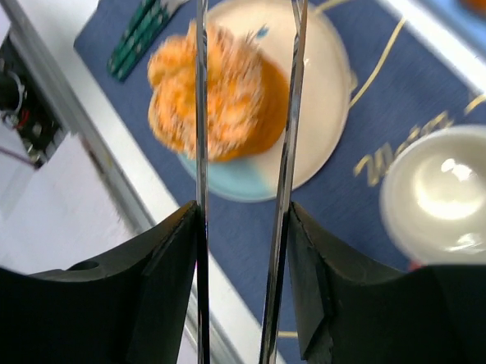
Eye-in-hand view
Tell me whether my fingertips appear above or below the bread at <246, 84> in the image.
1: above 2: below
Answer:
2
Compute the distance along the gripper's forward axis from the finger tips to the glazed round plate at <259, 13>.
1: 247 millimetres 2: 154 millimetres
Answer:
1
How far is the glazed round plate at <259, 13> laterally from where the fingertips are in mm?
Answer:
7 millimetres to the right
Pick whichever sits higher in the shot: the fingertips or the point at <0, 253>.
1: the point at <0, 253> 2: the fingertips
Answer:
2
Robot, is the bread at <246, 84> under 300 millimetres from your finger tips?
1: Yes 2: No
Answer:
1
